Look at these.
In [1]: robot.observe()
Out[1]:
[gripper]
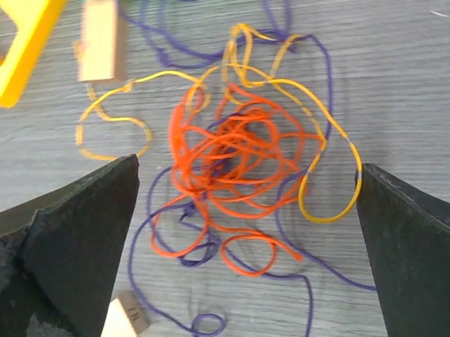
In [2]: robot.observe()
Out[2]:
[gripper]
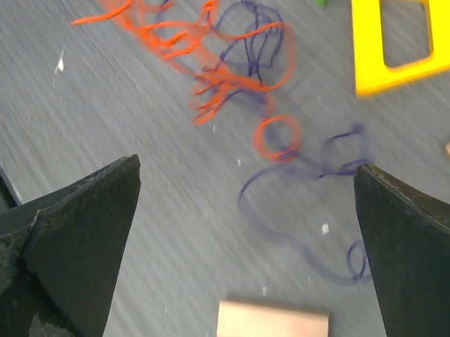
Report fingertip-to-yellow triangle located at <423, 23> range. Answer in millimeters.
That's about 212 millimeters.
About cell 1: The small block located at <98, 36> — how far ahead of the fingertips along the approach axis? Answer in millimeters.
122 millimeters in the pointing direction.
